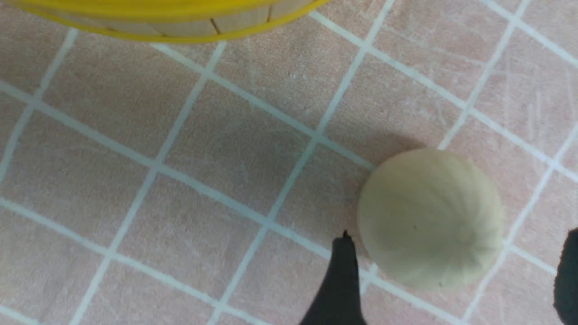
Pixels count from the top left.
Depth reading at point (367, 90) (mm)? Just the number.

163

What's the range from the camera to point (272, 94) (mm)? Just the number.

161

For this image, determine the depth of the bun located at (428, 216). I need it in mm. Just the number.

140

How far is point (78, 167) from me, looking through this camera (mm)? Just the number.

158

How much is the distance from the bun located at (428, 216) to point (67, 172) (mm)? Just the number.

135

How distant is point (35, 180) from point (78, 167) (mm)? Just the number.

17

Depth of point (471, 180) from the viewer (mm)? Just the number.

147

